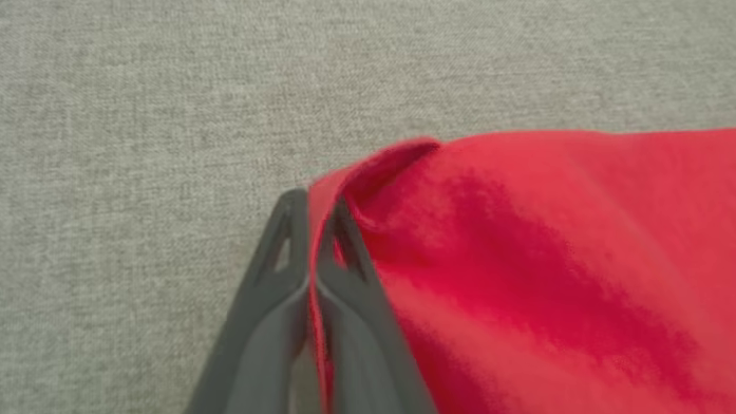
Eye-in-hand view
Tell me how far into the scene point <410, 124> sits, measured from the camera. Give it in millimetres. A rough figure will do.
142
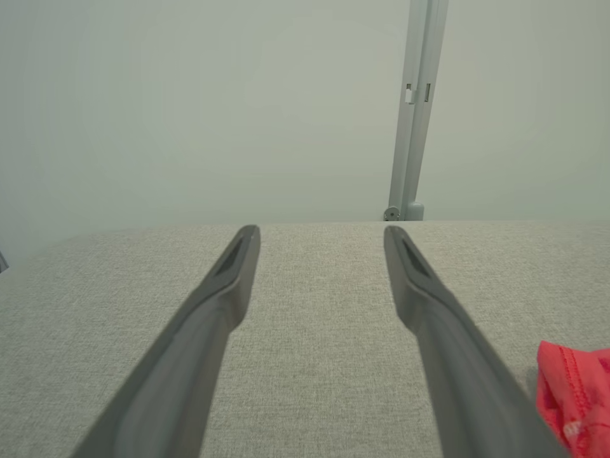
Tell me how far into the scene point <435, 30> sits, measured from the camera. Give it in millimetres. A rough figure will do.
540
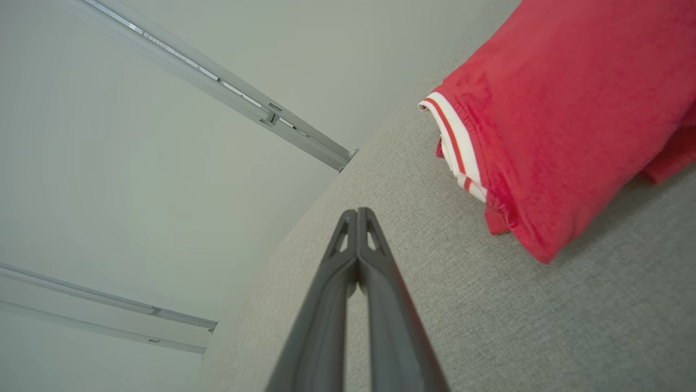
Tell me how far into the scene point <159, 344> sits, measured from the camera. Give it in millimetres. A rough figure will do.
1088
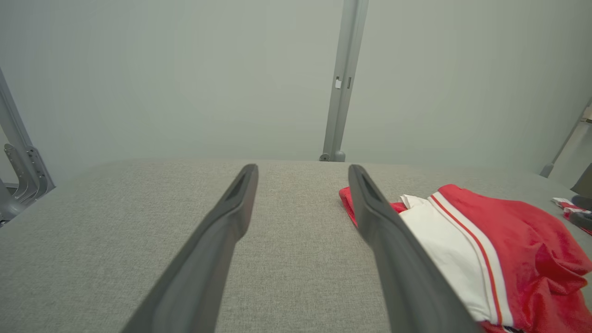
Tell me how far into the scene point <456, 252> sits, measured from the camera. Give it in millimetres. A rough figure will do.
210
